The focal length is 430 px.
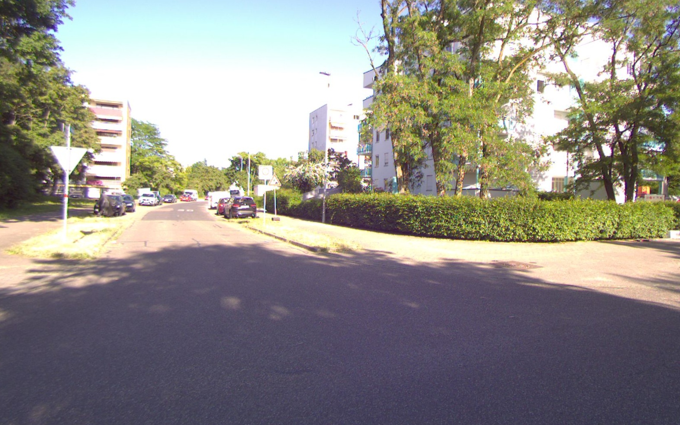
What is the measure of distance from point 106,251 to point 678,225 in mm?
23793

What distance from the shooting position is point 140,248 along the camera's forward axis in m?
12.3

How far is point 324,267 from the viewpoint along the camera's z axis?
9636 mm

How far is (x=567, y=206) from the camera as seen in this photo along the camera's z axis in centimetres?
1542

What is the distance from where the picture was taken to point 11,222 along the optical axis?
17727mm

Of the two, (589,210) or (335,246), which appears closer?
(335,246)

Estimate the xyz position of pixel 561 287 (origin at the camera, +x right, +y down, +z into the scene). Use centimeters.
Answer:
(423, 137, 810)

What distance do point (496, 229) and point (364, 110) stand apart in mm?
8544

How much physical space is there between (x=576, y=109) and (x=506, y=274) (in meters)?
18.0

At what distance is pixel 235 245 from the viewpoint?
1342cm

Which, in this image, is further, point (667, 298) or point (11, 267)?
point (11, 267)

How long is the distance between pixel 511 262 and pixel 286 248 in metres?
6.53

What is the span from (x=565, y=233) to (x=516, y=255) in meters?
4.88

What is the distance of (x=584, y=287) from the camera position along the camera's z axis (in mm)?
7975

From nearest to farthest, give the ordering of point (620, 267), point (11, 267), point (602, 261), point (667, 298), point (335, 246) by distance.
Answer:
1. point (667, 298)
2. point (11, 267)
3. point (620, 267)
4. point (602, 261)
5. point (335, 246)

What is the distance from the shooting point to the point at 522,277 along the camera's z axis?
9162 millimetres

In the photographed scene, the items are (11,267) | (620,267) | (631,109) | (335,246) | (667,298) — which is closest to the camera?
(667,298)

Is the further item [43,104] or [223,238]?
[43,104]

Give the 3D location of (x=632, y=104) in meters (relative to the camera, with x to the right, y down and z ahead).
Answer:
(16.00, -5.69, 22.87)

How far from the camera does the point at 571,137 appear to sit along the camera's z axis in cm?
2554

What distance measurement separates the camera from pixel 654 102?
77.3ft

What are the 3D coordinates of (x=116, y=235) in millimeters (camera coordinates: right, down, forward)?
(-8086, 802, 15662)

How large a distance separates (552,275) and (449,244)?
4914 millimetres
